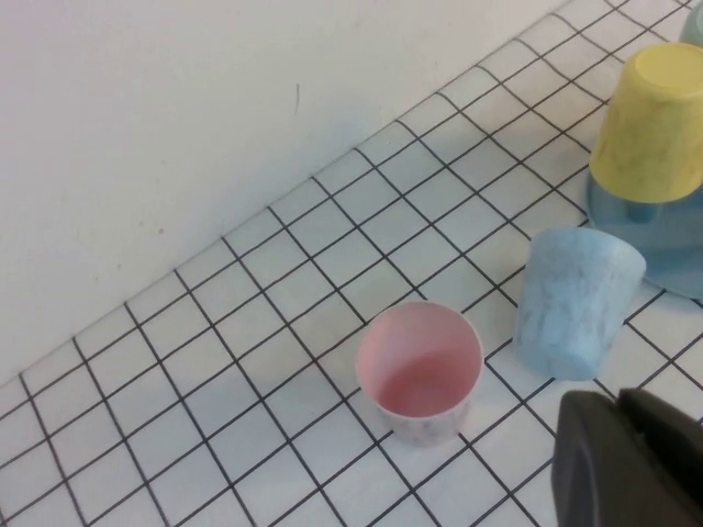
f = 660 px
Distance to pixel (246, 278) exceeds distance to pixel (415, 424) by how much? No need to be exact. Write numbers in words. Seven inches
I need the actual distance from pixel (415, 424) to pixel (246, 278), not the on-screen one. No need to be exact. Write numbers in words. Nine inches
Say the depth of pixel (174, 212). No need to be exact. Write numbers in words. Twenty-two inches
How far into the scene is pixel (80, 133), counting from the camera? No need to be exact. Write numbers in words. Eighteen inches
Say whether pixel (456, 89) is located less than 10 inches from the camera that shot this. No
